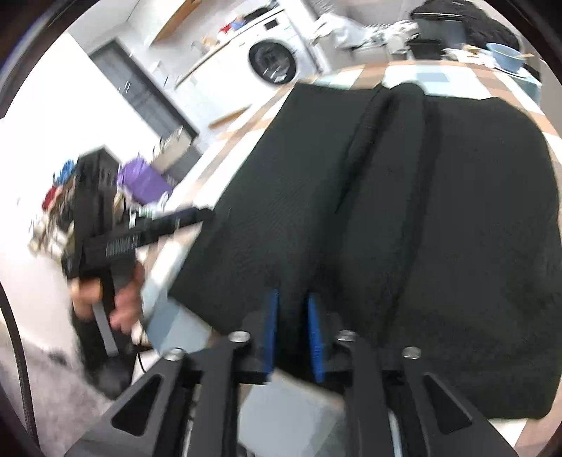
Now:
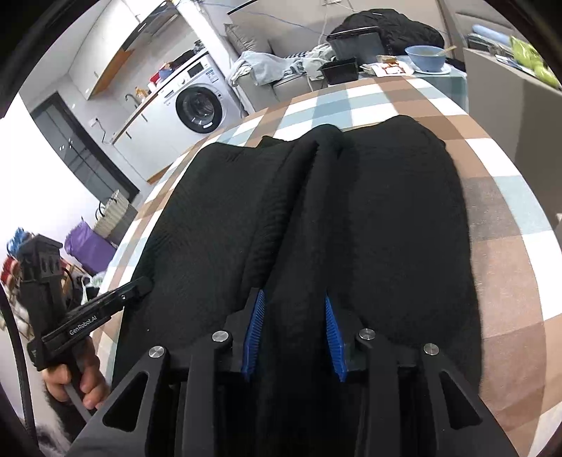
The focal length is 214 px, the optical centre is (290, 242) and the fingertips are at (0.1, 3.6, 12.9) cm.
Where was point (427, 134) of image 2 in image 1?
[526, 118]
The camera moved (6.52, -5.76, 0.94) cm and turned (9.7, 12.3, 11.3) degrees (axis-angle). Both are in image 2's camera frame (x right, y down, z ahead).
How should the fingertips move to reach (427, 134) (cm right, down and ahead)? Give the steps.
Same point in image 1: (526, 118)
Lens distortion: too large to triangulate
Depth by eye ≈ 17.4 cm
Right of the camera ≈ 14.8 cm
Down from the camera ≈ -11.6 cm
Offset = (right, down, depth) − fingertips = (14.8, -11.6, 17.4) − (0.1, 3.6, 12.9) = (14.7, -15.2, 4.5) cm
Between the fingers? no
